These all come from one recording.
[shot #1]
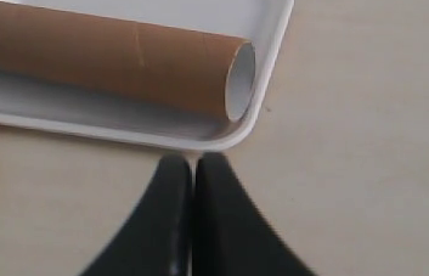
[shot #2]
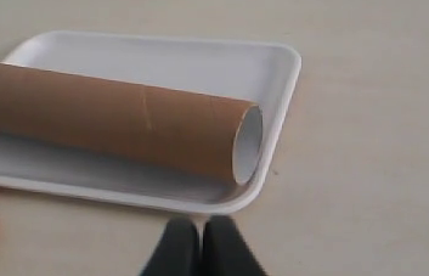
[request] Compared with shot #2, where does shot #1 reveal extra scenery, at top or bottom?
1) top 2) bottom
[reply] 2
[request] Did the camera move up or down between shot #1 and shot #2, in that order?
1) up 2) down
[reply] 1
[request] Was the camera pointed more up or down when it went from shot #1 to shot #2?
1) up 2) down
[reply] 1
